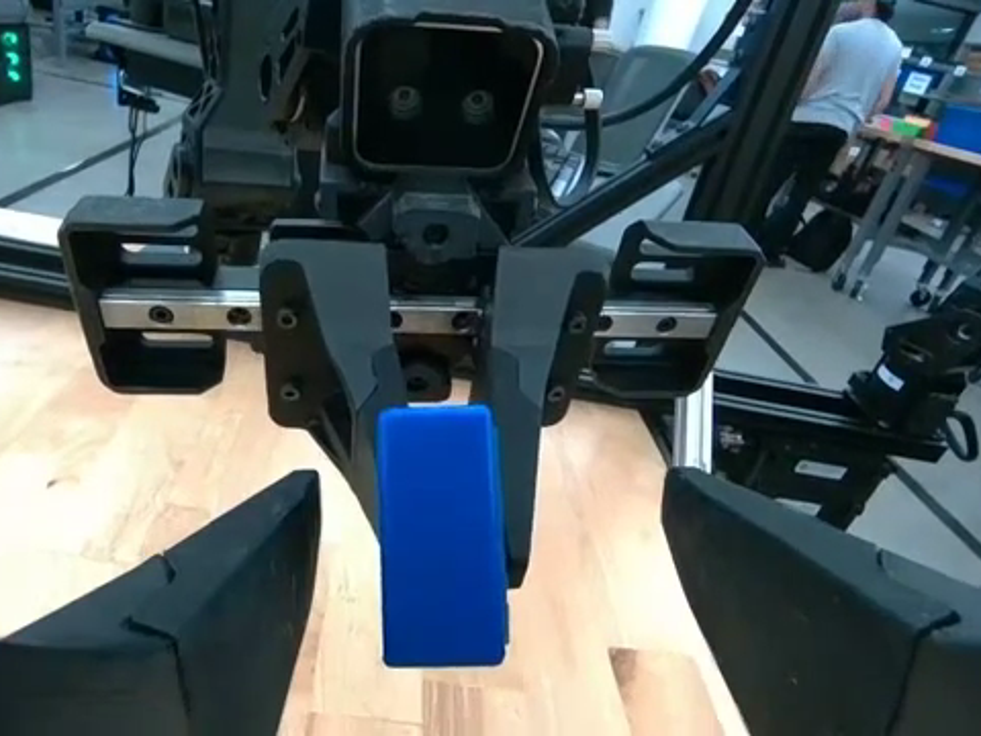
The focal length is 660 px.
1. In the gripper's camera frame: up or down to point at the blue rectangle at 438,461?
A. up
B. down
A. up
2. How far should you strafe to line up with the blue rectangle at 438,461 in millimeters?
left 9 millimeters
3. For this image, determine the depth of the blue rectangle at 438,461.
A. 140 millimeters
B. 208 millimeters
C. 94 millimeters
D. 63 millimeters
C. 94 millimeters
